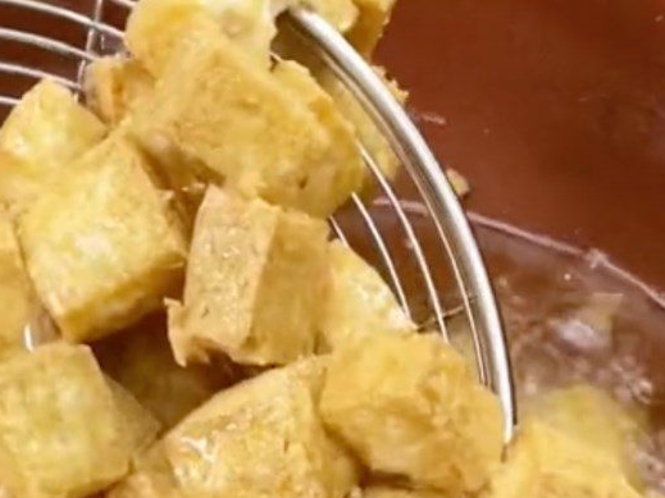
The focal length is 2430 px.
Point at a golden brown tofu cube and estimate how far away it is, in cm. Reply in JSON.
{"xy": [245, 129], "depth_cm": 35.3}
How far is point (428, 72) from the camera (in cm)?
46.7
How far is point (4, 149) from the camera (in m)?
0.376
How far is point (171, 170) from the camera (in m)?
0.365
